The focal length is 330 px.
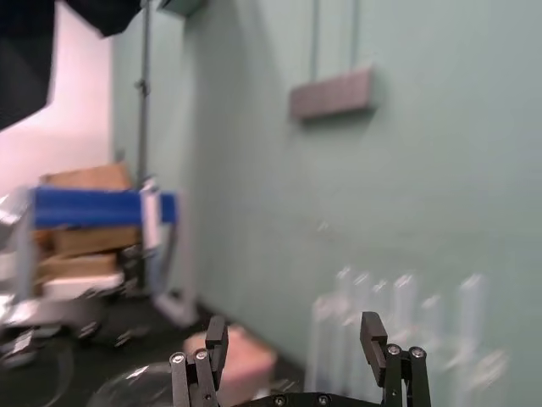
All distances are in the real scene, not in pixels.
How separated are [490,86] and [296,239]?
0.581m

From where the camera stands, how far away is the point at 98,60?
8.044ft

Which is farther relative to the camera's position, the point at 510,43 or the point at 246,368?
the point at 510,43

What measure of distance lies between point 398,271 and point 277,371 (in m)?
0.345

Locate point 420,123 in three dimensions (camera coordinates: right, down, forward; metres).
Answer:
(0.302, -0.177, 0.686)

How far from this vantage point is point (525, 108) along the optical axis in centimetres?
55.0

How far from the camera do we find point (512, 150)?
0.563 meters

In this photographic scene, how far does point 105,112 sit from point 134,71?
0.533 meters

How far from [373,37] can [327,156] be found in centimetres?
29.6

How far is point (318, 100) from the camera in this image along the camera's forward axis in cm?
86.2

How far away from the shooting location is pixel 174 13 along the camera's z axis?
1504 millimetres

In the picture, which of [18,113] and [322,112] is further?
[18,113]

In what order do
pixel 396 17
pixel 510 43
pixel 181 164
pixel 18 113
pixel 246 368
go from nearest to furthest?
pixel 246 368 < pixel 510 43 < pixel 396 17 < pixel 18 113 < pixel 181 164

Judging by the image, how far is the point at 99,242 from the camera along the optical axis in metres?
1.773

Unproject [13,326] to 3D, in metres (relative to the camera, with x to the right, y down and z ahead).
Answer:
(-0.303, 0.137, 0.383)

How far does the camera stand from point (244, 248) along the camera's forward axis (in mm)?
1164

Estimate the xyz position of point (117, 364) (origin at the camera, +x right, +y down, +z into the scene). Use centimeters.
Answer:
(-25.1, 24.8, 52.8)

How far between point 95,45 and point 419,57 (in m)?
2.541

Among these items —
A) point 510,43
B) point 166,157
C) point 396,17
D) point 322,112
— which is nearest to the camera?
point 510,43

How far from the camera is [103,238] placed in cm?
178.0

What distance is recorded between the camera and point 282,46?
1012mm

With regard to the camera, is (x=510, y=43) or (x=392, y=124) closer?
(x=510, y=43)

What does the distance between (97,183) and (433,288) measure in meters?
1.639
